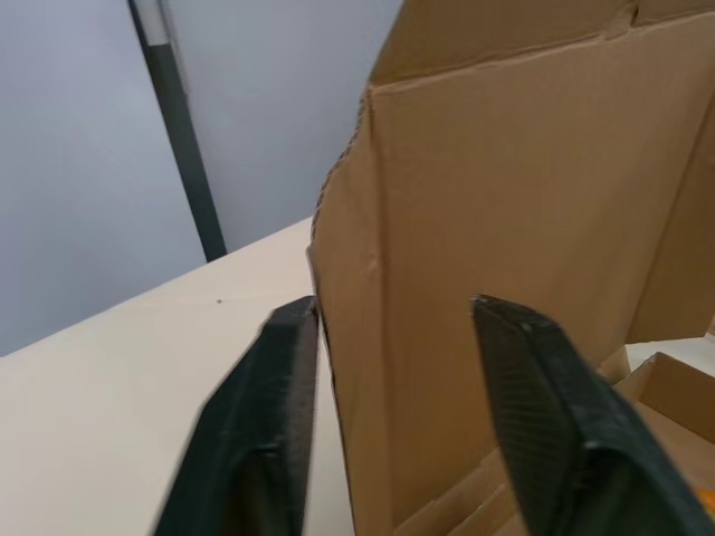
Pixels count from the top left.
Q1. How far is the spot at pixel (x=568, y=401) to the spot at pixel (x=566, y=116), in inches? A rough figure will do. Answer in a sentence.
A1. The direct distance between the spot at pixel (x=568, y=401) and the spot at pixel (x=566, y=116) works out to 4 inches.

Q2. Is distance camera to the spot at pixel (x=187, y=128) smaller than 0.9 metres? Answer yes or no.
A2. yes

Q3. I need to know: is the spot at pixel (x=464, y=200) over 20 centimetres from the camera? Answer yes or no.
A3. no

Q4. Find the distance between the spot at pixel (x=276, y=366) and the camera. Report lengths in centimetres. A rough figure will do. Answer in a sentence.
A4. Along the camera's viewing axis, the spot at pixel (x=276, y=366) is 7 centimetres out.

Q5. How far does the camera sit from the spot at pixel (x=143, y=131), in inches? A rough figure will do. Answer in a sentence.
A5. Along the camera's viewing axis, the spot at pixel (x=143, y=131) is 24 inches out.

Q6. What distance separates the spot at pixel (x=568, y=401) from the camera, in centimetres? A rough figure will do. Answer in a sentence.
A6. The estimated depth of the spot at pixel (x=568, y=401) from the camera is 6 centimetres.

